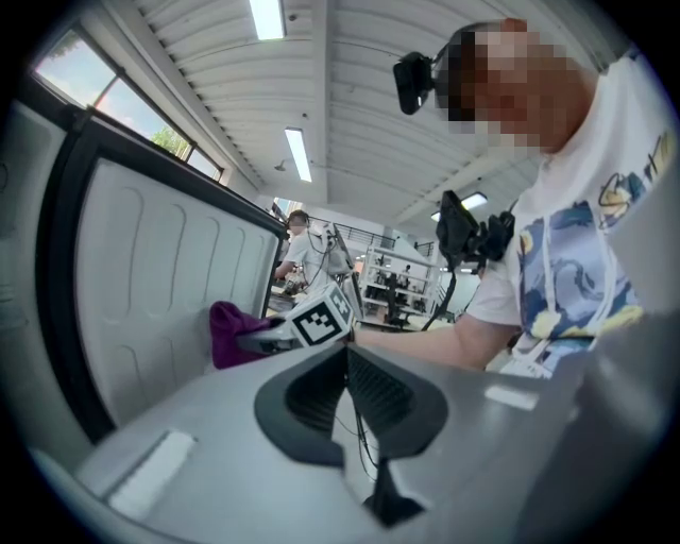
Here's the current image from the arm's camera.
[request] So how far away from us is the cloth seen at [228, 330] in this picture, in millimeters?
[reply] 210mm
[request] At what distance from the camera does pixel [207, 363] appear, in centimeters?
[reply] 20.4cm
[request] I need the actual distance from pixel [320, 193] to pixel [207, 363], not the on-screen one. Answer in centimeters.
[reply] 371.4cm
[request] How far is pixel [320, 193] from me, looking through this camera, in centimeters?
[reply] 343.6cm
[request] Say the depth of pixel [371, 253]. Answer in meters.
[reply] 3.609m
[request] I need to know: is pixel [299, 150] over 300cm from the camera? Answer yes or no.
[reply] no
